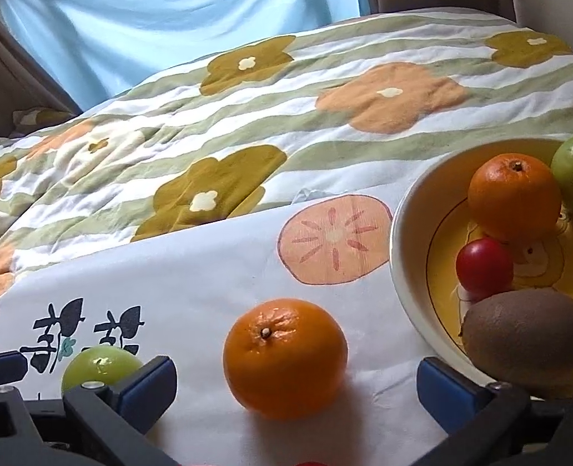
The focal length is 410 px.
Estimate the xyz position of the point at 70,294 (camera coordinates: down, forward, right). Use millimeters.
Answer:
(50, 322, -187)

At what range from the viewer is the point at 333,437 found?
18.4cm

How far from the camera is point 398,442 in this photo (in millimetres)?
173

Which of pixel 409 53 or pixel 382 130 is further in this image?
pixel 409 53

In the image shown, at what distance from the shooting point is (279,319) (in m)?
0.187

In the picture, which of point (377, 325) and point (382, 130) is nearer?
point (377, 325)

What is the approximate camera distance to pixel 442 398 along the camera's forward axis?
0.358ft

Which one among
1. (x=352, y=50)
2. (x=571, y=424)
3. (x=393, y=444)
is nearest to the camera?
(x=571, y=424)

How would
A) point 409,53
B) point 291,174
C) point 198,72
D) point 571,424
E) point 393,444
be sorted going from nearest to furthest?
point 571,424, point 393,444, point 291,174, point 409,53, point 198,72

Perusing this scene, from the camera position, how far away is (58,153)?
0.995m

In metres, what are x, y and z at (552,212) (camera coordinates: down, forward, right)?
(-0.015, 0.204, 0.153)

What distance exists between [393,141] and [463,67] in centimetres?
31.7

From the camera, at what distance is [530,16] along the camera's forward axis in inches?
40.92

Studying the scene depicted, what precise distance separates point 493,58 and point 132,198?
83.0 cm

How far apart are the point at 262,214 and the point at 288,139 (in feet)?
1.434

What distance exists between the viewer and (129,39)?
1.369 meters

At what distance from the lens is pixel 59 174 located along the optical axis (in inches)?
37.42

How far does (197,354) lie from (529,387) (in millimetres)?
188

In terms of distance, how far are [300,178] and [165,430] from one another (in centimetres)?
47.4

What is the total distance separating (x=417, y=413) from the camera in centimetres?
18.1

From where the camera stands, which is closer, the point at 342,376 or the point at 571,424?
the point at 571,424

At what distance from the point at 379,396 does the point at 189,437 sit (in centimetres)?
10.6

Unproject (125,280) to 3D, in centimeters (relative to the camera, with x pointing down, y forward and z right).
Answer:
(3.6, 31.3, -12.9)
